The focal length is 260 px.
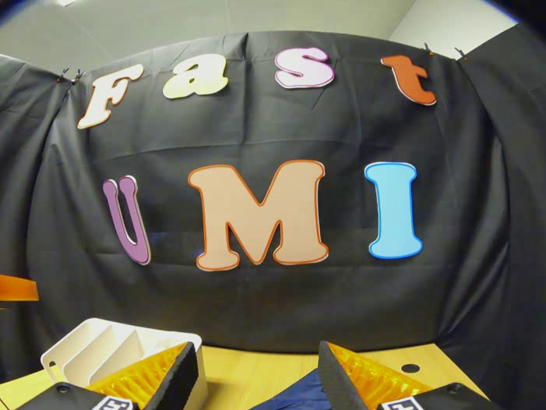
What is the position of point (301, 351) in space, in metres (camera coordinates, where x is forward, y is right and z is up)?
(0.637, 0.092, -0.496)

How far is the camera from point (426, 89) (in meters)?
0.679

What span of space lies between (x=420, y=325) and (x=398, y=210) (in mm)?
425

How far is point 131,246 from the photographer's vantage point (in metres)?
0.666

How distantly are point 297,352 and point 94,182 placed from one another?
884 mm

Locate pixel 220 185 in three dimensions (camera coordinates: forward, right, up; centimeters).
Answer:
(67.1, -14.1, 6.3)

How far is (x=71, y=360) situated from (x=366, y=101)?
3.516 feet

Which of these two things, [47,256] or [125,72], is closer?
[47,256]

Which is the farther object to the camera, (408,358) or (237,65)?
(237,65)

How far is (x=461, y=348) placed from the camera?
0.570 metres

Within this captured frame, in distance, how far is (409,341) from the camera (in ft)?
1.993

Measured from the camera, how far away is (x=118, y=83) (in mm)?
708

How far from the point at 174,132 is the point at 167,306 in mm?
613

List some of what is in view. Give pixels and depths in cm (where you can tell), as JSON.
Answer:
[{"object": "wooden table", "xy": [262, 372], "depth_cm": 52.9}, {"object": "bookshelf", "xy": [106, 351]}]

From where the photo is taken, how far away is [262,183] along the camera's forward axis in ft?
2.175

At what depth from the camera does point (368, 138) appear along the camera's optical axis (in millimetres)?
667

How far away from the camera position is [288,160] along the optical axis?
26.13 inches
